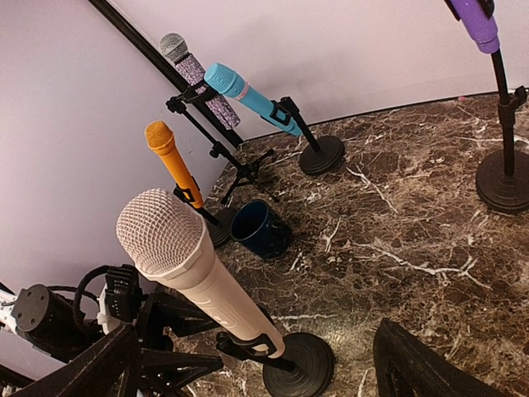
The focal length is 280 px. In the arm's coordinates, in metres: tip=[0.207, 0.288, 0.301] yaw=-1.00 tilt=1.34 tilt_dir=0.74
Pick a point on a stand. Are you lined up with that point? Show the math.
Stand: at (502, 177)
Going straight down, the gripper lands at: (403, 393)
Error right in the picture ≈ 0.239 m
Error up in the picture ≈ 0.211 m
Picture right, in the arm's axes = (cos(yaw), sin(yaw)) = (cos(-1.00), sin(-1.00)) = (0.540, -0.841)
Picture up, in the arm's axes = (-sin(yaw), cos(yaw)) = (0.841, 0.540)
Move = error right * picture right + error up * picture up = 0.239 * (0.540, -0.841) + 0.211 * (0.841, 0.540) = (0.307, -0.087) m
Goal = tip + move = (0.207, 0.288) + (0.307, -0.087) = (0.514, 0.201) m
Distance to move = sqrt(0.307^2 + (-0.087)^2) = 0.319 m
Lined up (within 0.02 m)? 0.319 >= 0.02, so no
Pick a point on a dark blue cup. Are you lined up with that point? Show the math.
Dark blue cup: at (269, 239)
Going straight down, the gripper lands at: (403, 393)
Error right in the picture ≈ -0.149 m
Error up in the picture ≈ 0.287 m
Picture right, in the arm's axes = (cos(yaw), sin(yaw)) = (cos(-1.00), sin(-1.00)) = (0.540, -0.841)
Picture up, in the arm's axes = (-sin(yaw), cos(yaw)) = (0.841, 0.540)
Move = error right * picture right + error up * picture up = -0.149 * (0.540, -0.841) + 0.287 * (0.841, 0.540) = (0.161, 0.280) m
Goal = tip + move = (0.207, 0.288) + (0.161, 0.280) = (0.368, 0.568) m
Distance to move = sqrt(0.161^2 + 0.280^2) = 0.323 m
Lined up (within 0.02 m)? 0.323 >= 0.02, so no
